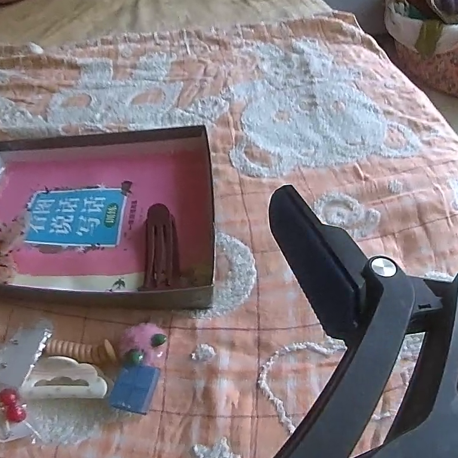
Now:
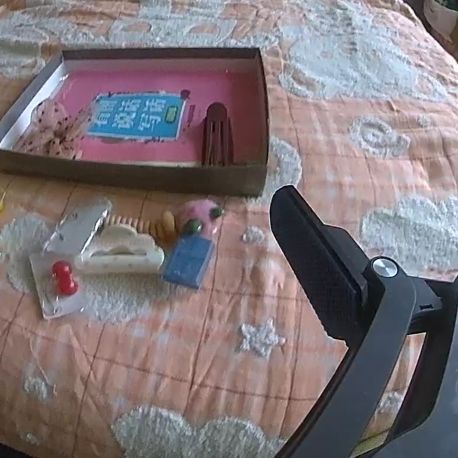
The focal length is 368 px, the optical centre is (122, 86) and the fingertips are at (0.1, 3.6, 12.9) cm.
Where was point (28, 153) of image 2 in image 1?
out of view
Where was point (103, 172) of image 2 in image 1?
[38, 295]
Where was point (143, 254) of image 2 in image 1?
[85, 384]
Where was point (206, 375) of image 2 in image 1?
out of view
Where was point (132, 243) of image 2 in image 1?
[74, 373]
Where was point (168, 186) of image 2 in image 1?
[109, 304]
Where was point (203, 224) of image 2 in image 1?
[145, 353]
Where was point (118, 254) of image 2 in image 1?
[61, 385]
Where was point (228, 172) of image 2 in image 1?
[171, 294]
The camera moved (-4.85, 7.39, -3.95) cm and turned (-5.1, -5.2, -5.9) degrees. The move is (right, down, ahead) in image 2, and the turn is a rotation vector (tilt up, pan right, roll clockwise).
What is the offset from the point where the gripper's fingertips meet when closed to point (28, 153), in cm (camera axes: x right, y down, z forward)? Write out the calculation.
Same point in image 1: out of view, so can't triangulate
Depth ≈ 37.2 cm
Right of the camera ≈ -9.8 cm
Down from the camera ≈ 7.0 cm
Offset = (right, down, depth) - fingertips = (-9.8, 7.0, 37.2) - (0.1, 3.6, 12.9) = (-9.9, 3.4, 24.3) cm
Would the fingertips close on that exact spot? no
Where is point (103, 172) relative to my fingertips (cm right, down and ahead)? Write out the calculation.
Same point in image 1: (38, 295)
Lens distortion: too large to triangulate
Depth ≈ 35.5 cm
Right of the camera = (x - centre x) × depth / focal length = (103 - 122) × 35.5 / 368 = -1.8 cm
Down from the camera = (y - centre y) × depth / focal length = (172 - 86) × 35.5 / 368 = 8.3 cm
Offset = (right, down, depth) - fingertips = (-1.8, 8.3, 35.5) - (0.1, 3.6, 12.9) = (-1.9, 4.7, 22.6) cm
Would the fingertips close on that exact spot? no
